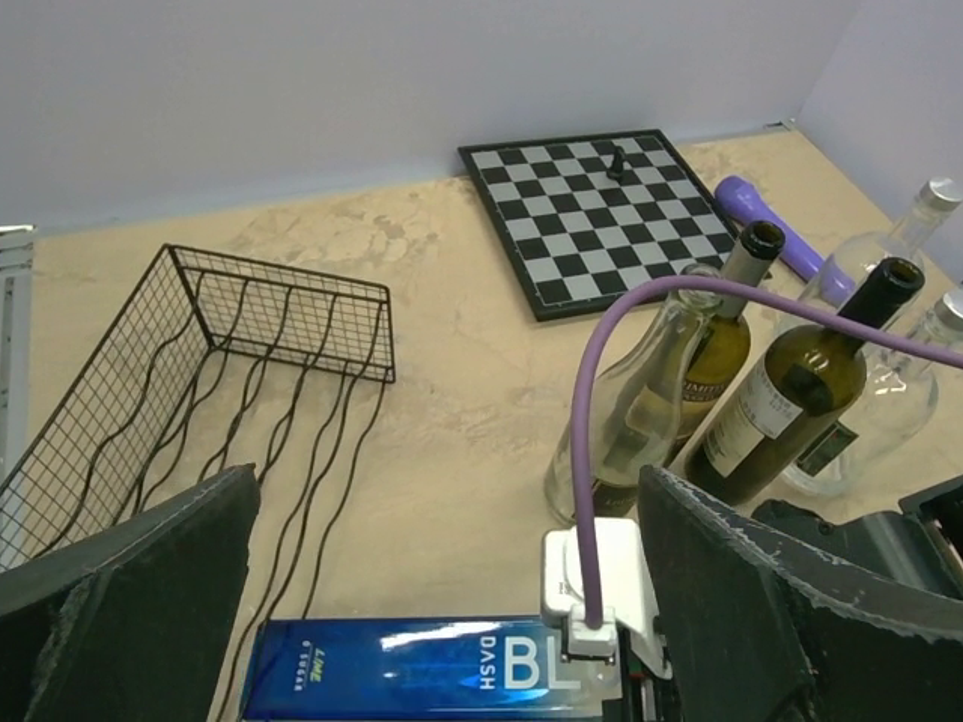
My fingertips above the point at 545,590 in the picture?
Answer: yes
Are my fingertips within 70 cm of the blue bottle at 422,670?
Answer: yes
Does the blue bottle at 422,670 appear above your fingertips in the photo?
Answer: no
